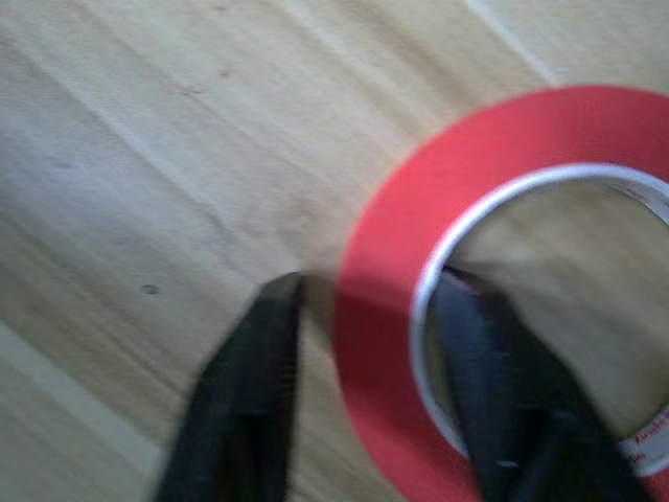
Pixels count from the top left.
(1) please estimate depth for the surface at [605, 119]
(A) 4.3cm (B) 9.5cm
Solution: B
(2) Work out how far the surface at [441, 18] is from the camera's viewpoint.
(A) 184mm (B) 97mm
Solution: B
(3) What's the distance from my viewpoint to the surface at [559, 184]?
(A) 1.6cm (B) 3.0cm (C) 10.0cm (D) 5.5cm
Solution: C
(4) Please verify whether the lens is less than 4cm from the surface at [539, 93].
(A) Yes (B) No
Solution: B
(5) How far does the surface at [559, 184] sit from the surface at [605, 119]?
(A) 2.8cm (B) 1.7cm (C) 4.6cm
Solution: B
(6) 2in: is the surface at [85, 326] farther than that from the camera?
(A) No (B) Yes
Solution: B
